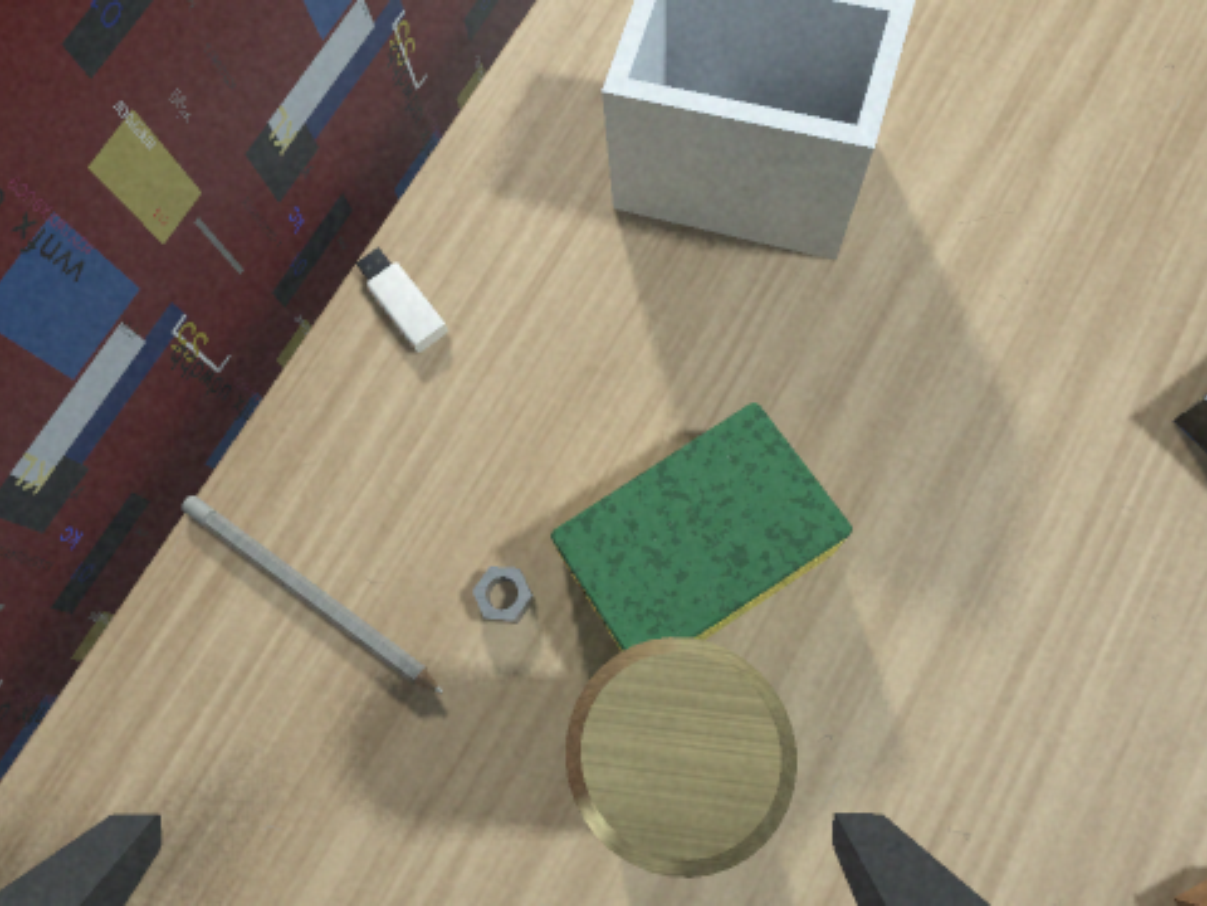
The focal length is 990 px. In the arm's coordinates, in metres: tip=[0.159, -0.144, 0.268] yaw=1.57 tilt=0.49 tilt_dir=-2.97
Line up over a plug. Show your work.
Plug: pixel (401, 300)
Going straight down, the gripper lands at: (603, 783)
Gap right in the image ≈ -0.079 m
Gap up in the image ≈ 0.188 m
Image right, in the arm's axes = (cos(yaw), sin(yaw)) = (cos(1.57), sin(1.57)) = (0.001, 1.000)
Image up, in the arm's axes = (-sin(yaw), cos(yaw)) = (-1.000, 0.001)
Move = gap right × image right + gap up × image up = -0.079 × (0.001, 1.000) + 0.188 × (-1.000, 0.001) = (-0.188, -0.079) m
New position = tip + move = (0.159, -0.144) + (-0.188, -0.079) = (-0.029, -0.223) m
Distance to move = √((-0.188)² + (-0.079)²) = 0.204 m
Already lined up (within 0.02 m)? 0.204 ≥ 0.02, so no
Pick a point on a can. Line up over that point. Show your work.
Can: pixel (680, 756)
Going straight down, the gripper lands at: (603, 783)
Gap right in the image ≈ 0.026 m
Gap up in the image ≈ 0.009 m
Image right, in the arm's axes = (cos(yaw), sin(yaw)) = (cos(1.57), sin(1.57)) = (0.001, 1.000)
Image up, in the arm's axes = (-sin(yaw), cos(yaw)) = (-1.000, 0.001)
Move = gap right × image right + gap up × image up = 0.026 × (0.001, 1.000) + 0.009 × (-1.000, 0.001) = (-0.009, 0.026) m
New position = tip + move = (0.159, -0.144) + (-0.009, 0.026) = (0.150, -0.118) m
Distance to move = √((-0.009)² + 0.026²) = 0.028 m
Already lined up (within 0.02 m)? 0.028 ≥ 0.02, so no
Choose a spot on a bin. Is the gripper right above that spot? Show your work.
Bin: pixel (750, 147)
Going straight down, the gripper lands at: (603, 783)
Gap right in the image ≈ 0.060 m
Gap up in the image ≈ 0.213 m
Image right, in the arm's axes = (cos(yaw), sin(yaw)) = (cos(1.57), sin(1.57)) = (0.001, 1.000)
Image up, in the arm's axes = (-sin(yaw), cos(yaw)) = (-1.000, 0.001)
Move = gap right × image right + gap up × image up = 0.060 × (0.001, 1.000) + 0.213 × (-1.000, 0.001) = (-0.213, 0.060) m
New position = tip + move = (0.159, -0.144) + (-0.213, 0.060) = (-0.054, -0.084) m
Distance to move = √((-0.213)² + 0.060²) = 0.221 m
Lined up (within 0.02 m)? 0.221 ≥ 0.02, so no
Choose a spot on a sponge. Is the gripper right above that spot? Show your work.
Sponge: pixel (702, 534)
Going straight down, the gripper lands at: (603, 783)
Gap right in the image ≈ 0.038 m
Gap up in the image ≈ 0.081 m
Image right, in the arm's axes = (cos(yaw), sin(yaw)) = (cos(1.57), sin(1.57)) = (0.001, 1.000)
Image up, in the arm's axes = (-sin(yaw), cos(yaw)) = (-1.000, 0.001)
Move = gap right × image right + gap up × image up = 0.038 × (0.001, 1.000) + 0.081 × (-1.000, 0.001) = (-0.081, 0.038) m
New position = tip + move = (0.159, -0.144) + (-0.081, 0.038) = (0.078, -0.106) m
Distance to move = √((-0.081)² + 0.038²) = 0.089 m
Lined up (within 0.02 m)? 0.089 ≥ 0.02, so no
